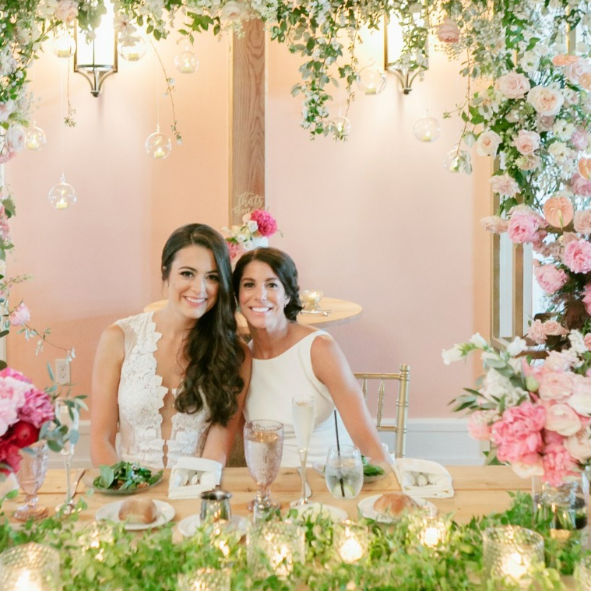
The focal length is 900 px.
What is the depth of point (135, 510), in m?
1.72
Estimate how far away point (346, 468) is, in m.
1.75
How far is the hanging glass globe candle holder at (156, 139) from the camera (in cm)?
367.0
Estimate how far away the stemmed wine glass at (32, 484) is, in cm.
173.4
